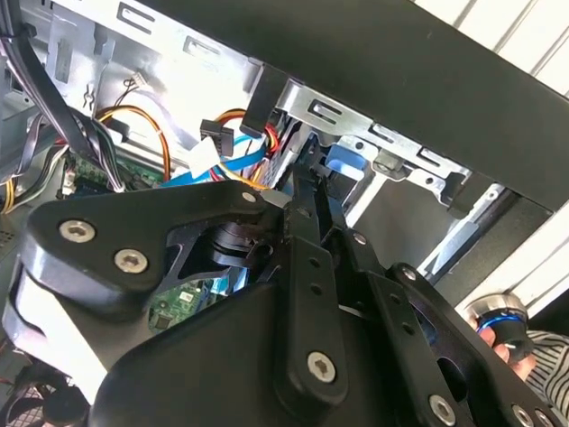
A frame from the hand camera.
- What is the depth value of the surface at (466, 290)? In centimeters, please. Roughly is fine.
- 17 centimeters.
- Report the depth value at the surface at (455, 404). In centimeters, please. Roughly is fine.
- 7 centimeters.
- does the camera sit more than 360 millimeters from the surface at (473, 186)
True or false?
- False.
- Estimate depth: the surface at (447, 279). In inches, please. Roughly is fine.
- 6 inches.
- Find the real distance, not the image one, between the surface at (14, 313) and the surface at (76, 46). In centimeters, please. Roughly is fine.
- 20 centimeters.
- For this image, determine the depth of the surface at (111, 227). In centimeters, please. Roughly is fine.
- 7 centimeters.
